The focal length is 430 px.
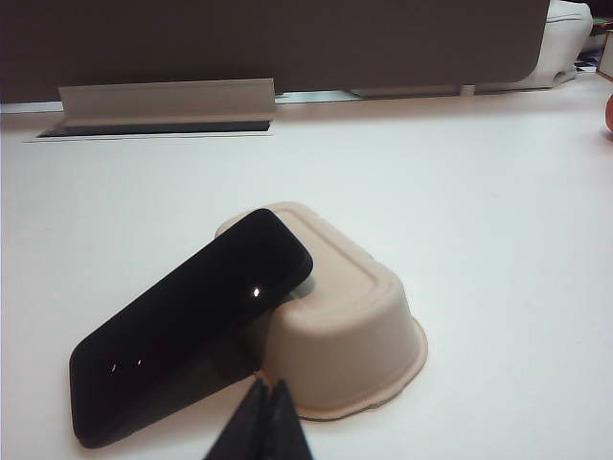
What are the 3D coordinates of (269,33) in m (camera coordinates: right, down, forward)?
(-0.067, -0.309, 0.691)

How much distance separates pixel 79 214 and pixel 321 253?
31.1 centimetres

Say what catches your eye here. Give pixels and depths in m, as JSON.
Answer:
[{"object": "phone", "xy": [187, 325], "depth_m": 0.251}, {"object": "overturned beige tray", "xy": [341, 325], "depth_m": 0.239}]

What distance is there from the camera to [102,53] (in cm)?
72.6

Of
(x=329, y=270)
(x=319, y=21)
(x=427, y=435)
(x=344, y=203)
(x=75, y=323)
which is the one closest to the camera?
(x=427, y=435)

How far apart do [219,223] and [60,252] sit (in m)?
0.15

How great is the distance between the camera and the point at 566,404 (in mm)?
247

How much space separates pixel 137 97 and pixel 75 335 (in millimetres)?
524

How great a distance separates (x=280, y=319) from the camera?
9.84 inches

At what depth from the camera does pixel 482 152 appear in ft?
1.78

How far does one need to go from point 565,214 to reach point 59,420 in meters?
0.44

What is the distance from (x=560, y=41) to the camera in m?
0.72

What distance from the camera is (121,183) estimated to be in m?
0.53

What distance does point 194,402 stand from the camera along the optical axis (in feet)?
0.86

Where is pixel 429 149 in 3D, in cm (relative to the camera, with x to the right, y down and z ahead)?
(15.2, -10.3, 56.4)

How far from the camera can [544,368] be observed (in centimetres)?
26.9

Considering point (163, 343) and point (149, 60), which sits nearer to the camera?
point (163, 343)

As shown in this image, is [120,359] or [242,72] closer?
[120,359]
